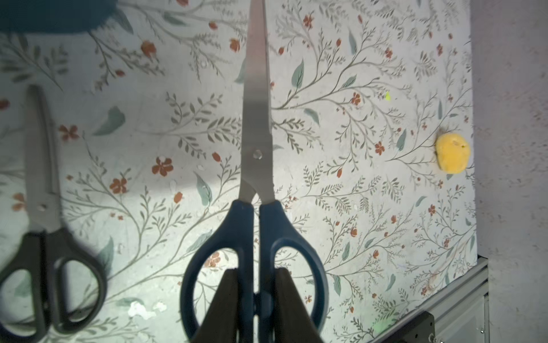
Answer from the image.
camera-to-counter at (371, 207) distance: 263 mm
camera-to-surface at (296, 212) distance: 218 mm
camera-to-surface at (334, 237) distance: 241 mm
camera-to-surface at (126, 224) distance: 157 mm
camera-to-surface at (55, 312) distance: 133 mm
